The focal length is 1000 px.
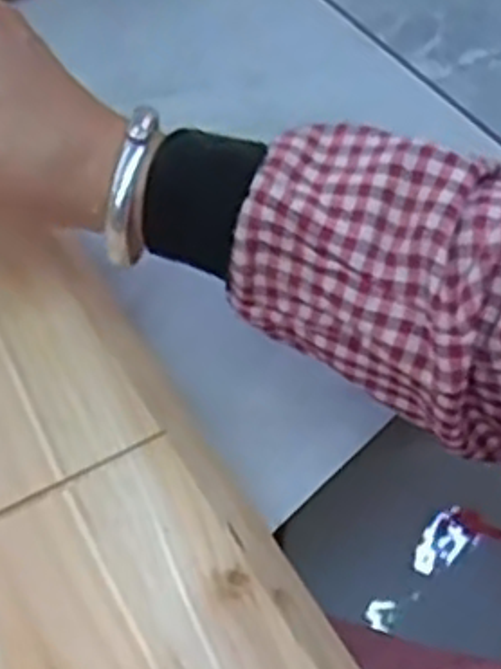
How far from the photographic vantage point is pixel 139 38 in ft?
1.830

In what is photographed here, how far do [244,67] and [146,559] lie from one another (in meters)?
0.277

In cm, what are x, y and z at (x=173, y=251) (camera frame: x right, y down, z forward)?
(-3.0, -3.2, 41.0)

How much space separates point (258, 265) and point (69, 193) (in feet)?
0.248

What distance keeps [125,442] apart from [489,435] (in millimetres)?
150

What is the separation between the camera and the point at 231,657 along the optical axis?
37.8 centimetres

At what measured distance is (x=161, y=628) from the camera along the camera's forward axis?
0.383 m

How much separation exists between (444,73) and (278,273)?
0.762ft

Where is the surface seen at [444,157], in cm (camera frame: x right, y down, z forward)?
(6.8, -6.1, 36.5)

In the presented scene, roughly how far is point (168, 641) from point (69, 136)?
19.2 centimetres

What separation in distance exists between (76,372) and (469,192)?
7.01 inches

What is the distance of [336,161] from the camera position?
15.01 inches

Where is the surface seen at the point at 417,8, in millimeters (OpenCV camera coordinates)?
(91, -174, 577)

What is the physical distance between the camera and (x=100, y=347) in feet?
1.439

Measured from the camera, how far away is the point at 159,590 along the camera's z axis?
0.390 m

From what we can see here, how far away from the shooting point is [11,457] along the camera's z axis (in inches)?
16.34

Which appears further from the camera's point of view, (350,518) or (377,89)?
(350,518)

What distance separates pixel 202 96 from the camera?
1.806 ft

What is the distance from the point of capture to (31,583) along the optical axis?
0.391 m
